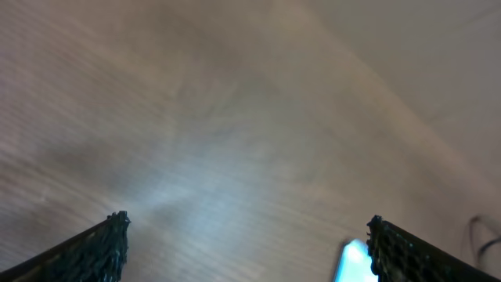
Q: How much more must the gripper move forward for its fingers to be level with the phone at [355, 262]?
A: 13.9 cm
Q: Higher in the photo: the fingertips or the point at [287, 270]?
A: The fingertips
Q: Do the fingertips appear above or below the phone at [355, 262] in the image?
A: Above
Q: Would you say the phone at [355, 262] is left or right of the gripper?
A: Right
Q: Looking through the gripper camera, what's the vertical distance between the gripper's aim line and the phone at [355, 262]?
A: Down: 19.3 cm
